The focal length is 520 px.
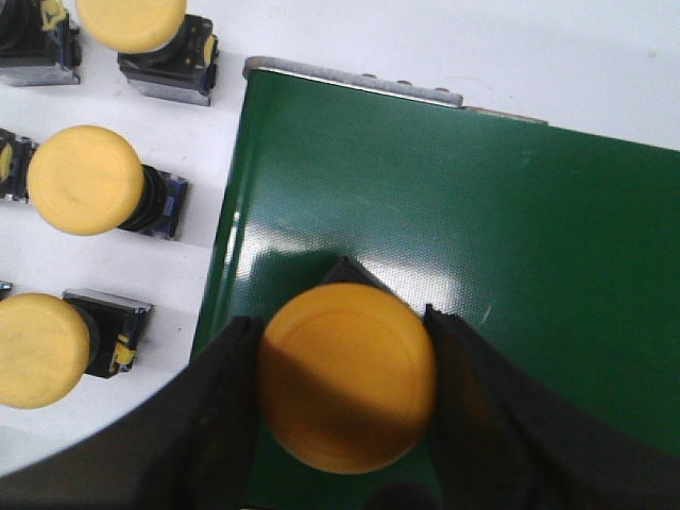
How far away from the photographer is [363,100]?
189mm

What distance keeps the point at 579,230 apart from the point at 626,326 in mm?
38

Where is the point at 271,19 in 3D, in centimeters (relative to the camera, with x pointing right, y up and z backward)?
(-3.5, 10.6, -26.3)

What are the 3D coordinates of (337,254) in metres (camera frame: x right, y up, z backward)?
(-0.001, -0.008, -0.186)

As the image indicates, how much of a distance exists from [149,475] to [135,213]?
0.160 metres

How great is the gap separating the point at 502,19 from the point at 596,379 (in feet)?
0.594

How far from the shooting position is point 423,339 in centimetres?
11.3

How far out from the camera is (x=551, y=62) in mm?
268

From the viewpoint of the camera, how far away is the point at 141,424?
75 mm

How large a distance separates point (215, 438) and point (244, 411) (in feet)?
0.067

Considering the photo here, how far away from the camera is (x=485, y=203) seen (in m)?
0.189

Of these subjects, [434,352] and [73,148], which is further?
[73,148]

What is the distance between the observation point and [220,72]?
25.9cm

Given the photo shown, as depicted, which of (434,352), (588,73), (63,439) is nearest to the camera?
(434,352)

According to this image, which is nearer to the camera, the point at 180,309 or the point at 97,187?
the point at 97,187

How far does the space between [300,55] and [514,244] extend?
0.145m

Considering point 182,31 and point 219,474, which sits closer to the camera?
point 219,474

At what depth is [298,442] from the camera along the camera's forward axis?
108mm

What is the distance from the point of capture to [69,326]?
0.174 meters

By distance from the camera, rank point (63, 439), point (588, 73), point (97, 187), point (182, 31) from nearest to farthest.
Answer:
point (97, 187), point (182, 31), point (63, 439), point (588, 73)

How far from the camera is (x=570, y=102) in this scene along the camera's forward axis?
0.874 ft

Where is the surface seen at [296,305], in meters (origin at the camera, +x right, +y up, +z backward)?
(-0.010, -0.016, -0.114)

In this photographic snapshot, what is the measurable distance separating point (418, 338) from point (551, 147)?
0.370ft
